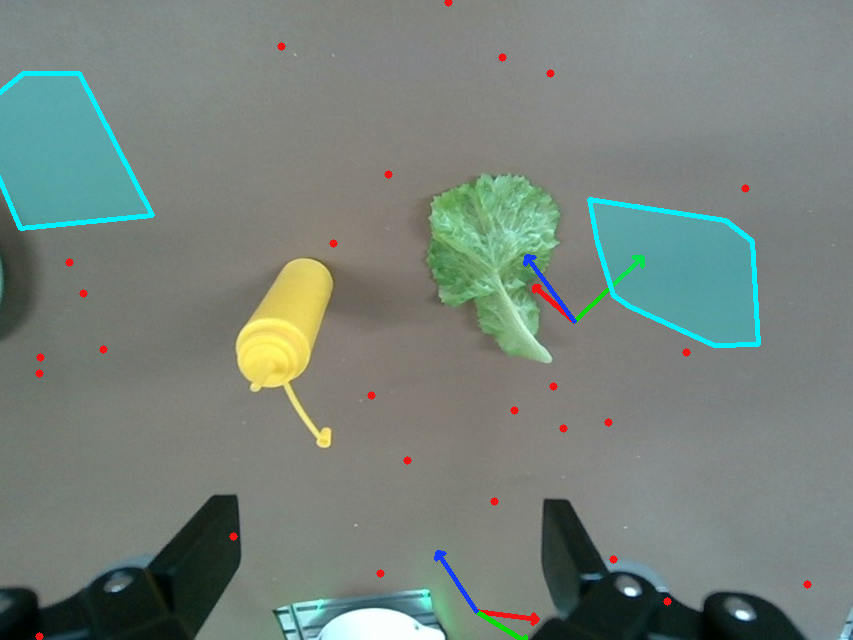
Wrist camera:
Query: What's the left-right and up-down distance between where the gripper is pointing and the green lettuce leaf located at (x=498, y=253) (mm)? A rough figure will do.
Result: 70 to the right, 85 up
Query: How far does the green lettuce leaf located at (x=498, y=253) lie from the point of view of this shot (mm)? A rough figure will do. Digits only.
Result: 434
